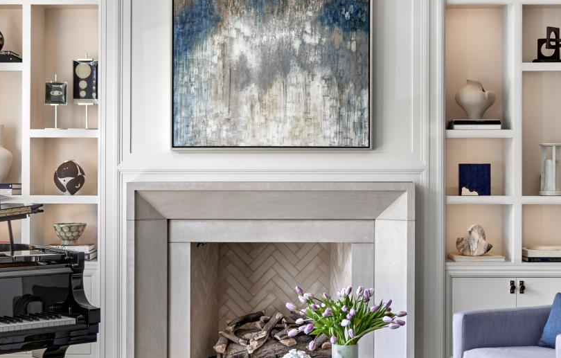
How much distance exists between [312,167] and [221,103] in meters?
0.70

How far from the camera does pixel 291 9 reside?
5099 millimetres

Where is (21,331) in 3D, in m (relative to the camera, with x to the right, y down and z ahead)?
(-1.08, 0.64, 3.27)

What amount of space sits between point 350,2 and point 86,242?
2315 millimetres

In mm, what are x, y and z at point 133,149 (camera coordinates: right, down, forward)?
(-946, -183, 5120)

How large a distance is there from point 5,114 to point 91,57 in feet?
2.30

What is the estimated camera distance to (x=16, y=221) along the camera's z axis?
5.23m

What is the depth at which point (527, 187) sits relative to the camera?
5.37 meters

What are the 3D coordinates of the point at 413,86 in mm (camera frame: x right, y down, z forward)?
(850, -579, 5141)

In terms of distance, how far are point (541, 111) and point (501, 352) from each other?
2219 mm

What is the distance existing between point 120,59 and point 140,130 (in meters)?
0.47

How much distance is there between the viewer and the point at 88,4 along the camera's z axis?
5213mm

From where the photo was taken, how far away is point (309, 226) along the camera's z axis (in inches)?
201

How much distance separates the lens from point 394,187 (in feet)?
16.4

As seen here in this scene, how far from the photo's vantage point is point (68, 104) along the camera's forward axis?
529cm

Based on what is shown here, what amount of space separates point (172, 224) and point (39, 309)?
173 cm

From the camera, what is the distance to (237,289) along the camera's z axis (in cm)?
557

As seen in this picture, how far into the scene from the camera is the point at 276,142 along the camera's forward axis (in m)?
5.06
